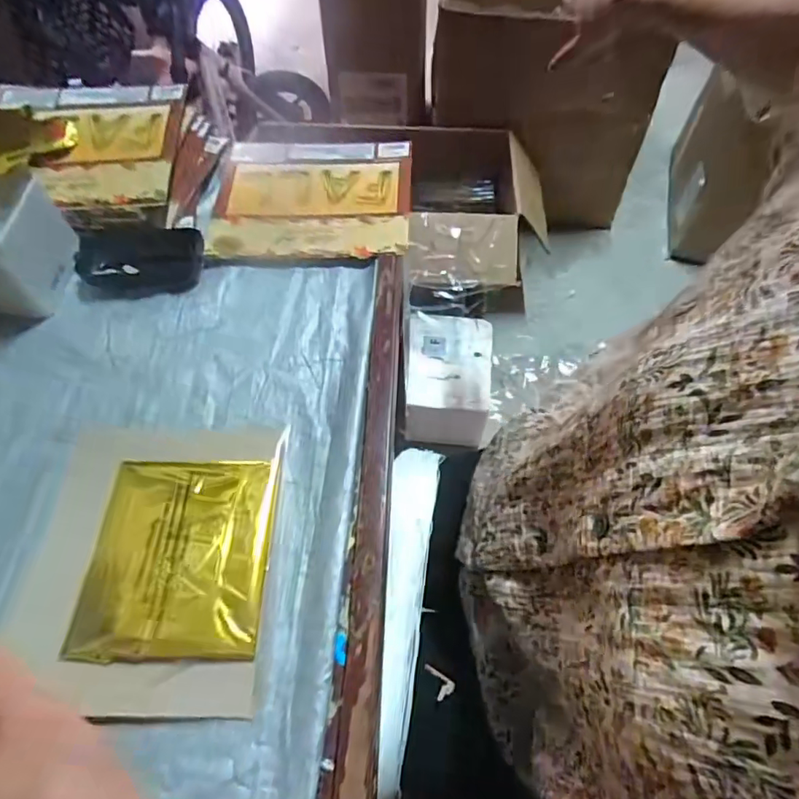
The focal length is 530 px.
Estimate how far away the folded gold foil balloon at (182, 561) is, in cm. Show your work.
Edge pixels: (61, 656), (277, 464)
Physical span ≈ 19.8 cm
Apparent span = sqrt((277 - 61)^2 + (656 - 464)^2) = 289 px
Distance from the camera = focal length * physical span / apparent span = 530 * 19.8 / 289 = 36.3 cm
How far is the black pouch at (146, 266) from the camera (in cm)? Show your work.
Edge pixels: (75, 262), (203, 262)
Physical span ≈ 11.8 cm
Apparent span = 203 - 75 = 128 px
Distance from the camera = focal length * physical span / apparent span = 530 * 11.8 / 128 = 48.9 cm
